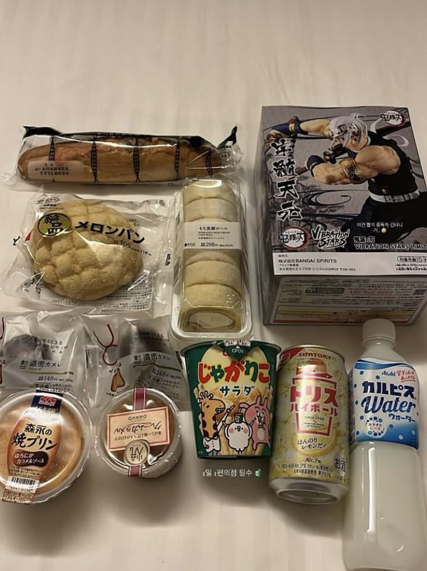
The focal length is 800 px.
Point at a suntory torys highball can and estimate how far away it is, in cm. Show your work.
Pixel: (310, 426)
Edges: (309, 503), (312, 345)
Size in the image = √((312 - 309)² + (503 - 345)²) = 158 px
Actual size ≈ 12.3 cm
Depth = focal length · actual size / size in the image = 800 · 12.3 / 158 = 62.3 cm
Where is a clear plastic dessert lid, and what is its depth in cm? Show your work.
Pixel: (139, 433)
Edges: (133, 474), (146, 389)
Size in the image = √((146 - 133)² + (474 - 389)²) = 86 px
Actual size ≈ 6.8 cm
Depth = focal length · actual size / size in the image = 800 · 6.8 / 86 = 63.3 cm
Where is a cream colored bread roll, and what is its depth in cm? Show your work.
Pixel: (210, 264)
Edges: (209, 180), (212, 330)
Size in the image = √((212 - 209)² + (330 - 180)²) = 150 px
Actual size ≈ 13.6 cm
Depth = focal length · actual size / size in the image = 800 · 13.6 / 150 = 72.5 cm
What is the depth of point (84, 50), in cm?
96.2
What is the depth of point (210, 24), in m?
0.994
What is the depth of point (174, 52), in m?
0.966
